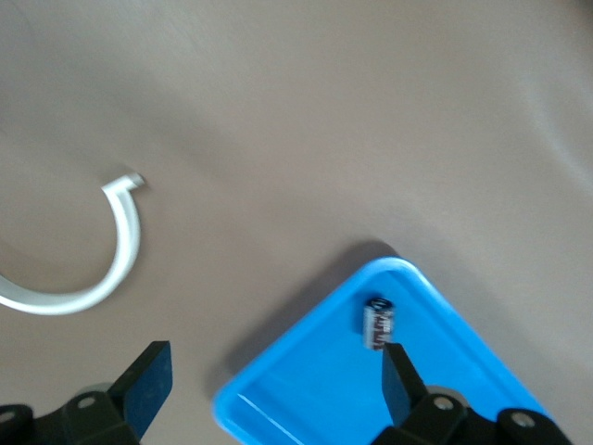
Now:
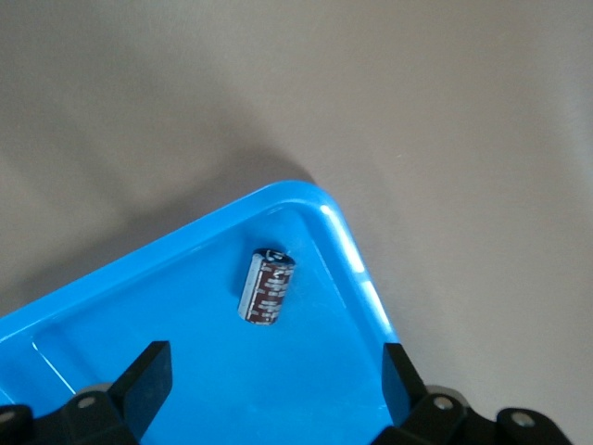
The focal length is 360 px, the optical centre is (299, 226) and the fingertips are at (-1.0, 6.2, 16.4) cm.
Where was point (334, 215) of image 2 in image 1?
[415, 272]
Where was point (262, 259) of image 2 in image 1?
[371, 309]
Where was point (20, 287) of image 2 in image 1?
[226, 365]
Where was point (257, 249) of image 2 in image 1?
[365, 302]
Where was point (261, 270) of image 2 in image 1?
[372, 316]
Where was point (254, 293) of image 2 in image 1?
[371, 331]
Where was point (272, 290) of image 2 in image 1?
[384, 327]
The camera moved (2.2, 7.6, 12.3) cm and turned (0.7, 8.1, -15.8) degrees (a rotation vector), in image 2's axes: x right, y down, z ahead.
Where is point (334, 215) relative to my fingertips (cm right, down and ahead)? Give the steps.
Same point in image 1: (415, 272)
Lens distortion: small
With the camera's turn undone = (415, 272) rotated by (-0.7, -8.1, 15.8) degrees = (345, 297)
Disparity in y = 297 - 215 = 82 px
Pixels from centre = 297 - 226 = 71 px
Depth = (focal length × move down - pixels from centre × move ahead) / disparity = (360 × 7.6 - 71 × 12.3) / 82 = (2736 - 873.3) / 82 = 1862.7 / 82 = 22.7 cm
Right of the camera = (x - centre x) × depth / focal length = (334 - 299) × 22.7 / 360 = 2.2 cm
Down from the camera = (y - centre y) × depth / focal length = (215 - 226) × 22.7 / 360 = -0.7 cm
Offset = (right, down, depth) - fingertips = (2.2, -0.7, 22.7) - (-1.0, 6.2, 16.4) = (3.2, -6.9, 6.3) cm
If I closed now, would that point be between the fingertips? no
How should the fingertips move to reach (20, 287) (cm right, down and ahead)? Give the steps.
Same point in image 1: (226, 365)
Lens distortion: small
With the camera's turn undone = (226, 365) rotated by (-0.7, -8.1, 15.8) degrees = (133, 343)
Disparity in x = 133 - 20 = 113 px
Pixels from centre = 133 - 299 = -166 px
Depth = (focal length × move right - pixels from centre × move ahead) / disparity = (360 × 2.2 - (-166) × 12.3) / 113 = (792 - (-2041.8)) / 113 = 2833.8 / 113 = 25.1 cm
Right of the camera ≈ -19.7 cm
Down from the camera ≈ 4.3 cm
Offset = (right, down, depth) - fingertips = (-19.7, 4.3, 25.1) - (-1.0, 6.2, 16.4) = (-18.7, -1.9, 8.7) cm
If I closed now, would that point be between the fingertips? no
